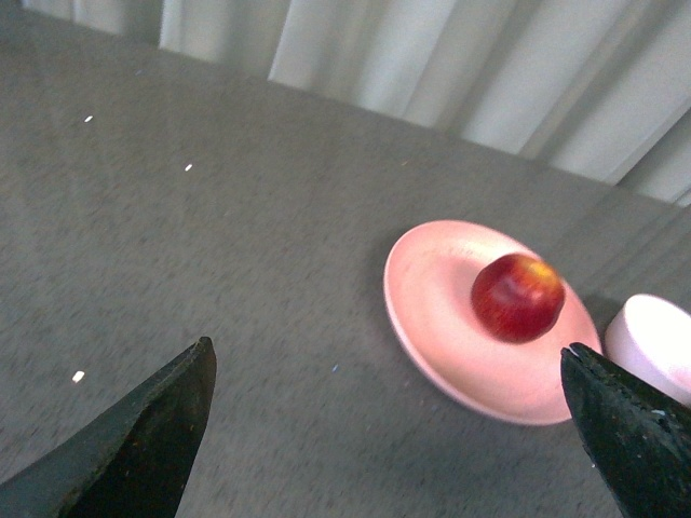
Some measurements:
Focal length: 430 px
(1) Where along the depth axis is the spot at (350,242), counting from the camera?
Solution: about 441 millimeters
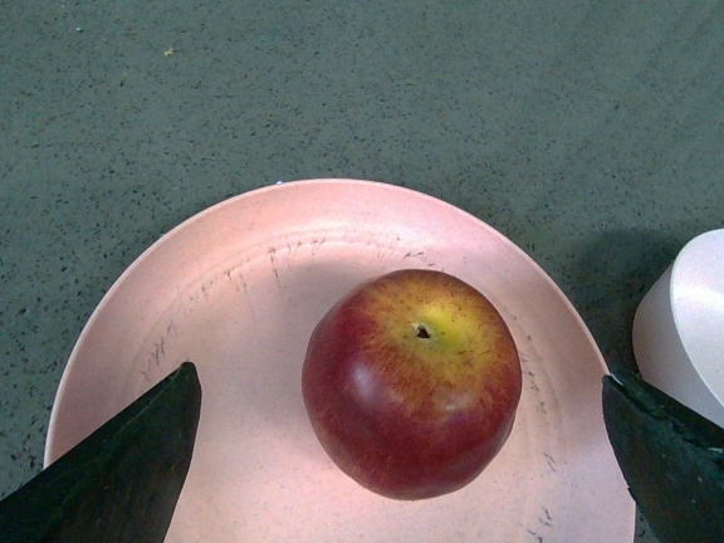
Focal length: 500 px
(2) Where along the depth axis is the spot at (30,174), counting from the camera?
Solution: about 249 millimeters
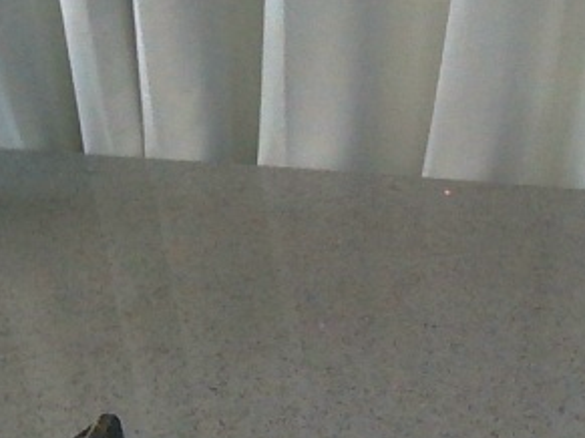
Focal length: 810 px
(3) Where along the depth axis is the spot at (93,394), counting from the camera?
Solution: about 485 millimeters
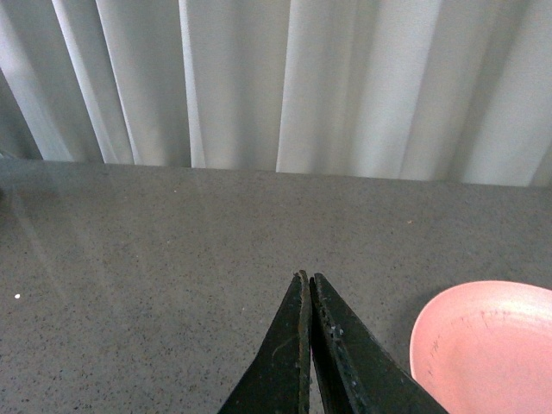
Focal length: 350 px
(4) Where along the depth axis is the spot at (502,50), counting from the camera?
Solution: about 472 millimeters
